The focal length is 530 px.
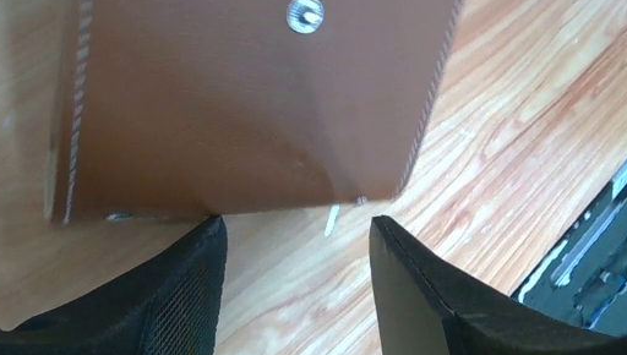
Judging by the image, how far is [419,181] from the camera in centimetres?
19.9

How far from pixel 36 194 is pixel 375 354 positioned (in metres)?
0.14

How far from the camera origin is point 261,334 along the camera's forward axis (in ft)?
0.56

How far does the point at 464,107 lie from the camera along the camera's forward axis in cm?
20.5

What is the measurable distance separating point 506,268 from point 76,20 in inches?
8.19

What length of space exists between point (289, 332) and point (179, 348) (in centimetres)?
8.1

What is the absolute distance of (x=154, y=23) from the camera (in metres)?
0.11

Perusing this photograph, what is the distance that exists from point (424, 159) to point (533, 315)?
0.12 metres

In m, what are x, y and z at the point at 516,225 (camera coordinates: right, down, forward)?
(0.091, 0.022, 0.241)

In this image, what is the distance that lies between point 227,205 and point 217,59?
1.61 inches

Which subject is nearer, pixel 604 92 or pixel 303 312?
pixel 303 312

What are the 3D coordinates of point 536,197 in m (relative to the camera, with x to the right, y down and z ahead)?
(0.102, 0.009, 0.246)

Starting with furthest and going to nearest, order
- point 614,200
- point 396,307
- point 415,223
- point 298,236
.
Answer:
point 614,200
point 415,223
point 298,236
point 396,307

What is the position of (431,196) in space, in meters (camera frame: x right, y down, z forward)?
(0.045, 0.007, 0.205)

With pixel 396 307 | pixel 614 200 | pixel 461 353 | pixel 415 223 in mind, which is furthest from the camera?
pixel 614 200

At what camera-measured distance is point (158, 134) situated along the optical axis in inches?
4.77

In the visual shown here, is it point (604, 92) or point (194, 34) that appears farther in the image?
point (604, 92)

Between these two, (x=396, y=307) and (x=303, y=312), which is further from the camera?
(x=303, y=312)

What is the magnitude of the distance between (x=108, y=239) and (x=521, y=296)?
19.9 centimetres

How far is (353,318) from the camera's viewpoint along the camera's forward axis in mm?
193

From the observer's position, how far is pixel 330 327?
0.614ft

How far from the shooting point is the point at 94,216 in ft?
0.41

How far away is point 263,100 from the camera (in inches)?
5.14
